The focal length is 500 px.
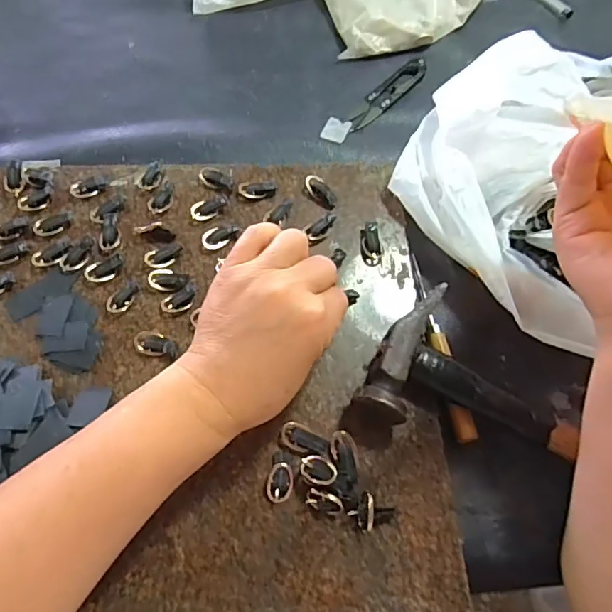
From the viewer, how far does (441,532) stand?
277 millimetres

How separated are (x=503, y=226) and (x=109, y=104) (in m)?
0.326

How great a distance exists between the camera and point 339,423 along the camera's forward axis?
29.4cm

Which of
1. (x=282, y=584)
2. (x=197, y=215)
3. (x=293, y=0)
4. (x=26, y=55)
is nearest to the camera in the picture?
(x=282, y=584)

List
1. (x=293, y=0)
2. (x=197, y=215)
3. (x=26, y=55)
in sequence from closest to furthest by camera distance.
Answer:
(x=197, y=215), (x=26, y=55), (x=293, y=0)

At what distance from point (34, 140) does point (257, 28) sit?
0.234m

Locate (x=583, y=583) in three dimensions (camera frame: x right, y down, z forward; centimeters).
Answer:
(13.4, 13.6, 27.0)

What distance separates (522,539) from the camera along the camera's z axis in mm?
298

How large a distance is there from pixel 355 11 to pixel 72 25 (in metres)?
0.268

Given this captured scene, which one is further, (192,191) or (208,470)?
(192,191)

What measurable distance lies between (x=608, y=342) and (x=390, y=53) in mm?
332

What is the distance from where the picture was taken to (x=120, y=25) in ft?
1.478

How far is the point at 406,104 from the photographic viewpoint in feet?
1.396

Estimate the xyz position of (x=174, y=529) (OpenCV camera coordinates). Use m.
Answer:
(-0.071, 0.117, 0.262)

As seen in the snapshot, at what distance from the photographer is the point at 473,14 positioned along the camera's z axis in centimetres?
48.3

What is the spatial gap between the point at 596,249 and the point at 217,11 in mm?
404

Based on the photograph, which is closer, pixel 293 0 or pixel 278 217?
pixel 278 217

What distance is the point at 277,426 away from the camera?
0.289 metres

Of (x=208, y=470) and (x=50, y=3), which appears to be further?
(x=50, y=3)

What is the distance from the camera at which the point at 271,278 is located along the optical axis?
23.7cm

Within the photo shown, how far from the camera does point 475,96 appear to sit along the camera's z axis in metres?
0.350

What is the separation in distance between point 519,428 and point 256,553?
160 millimetres

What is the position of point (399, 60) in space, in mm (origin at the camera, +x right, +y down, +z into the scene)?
(81, -221, 453)
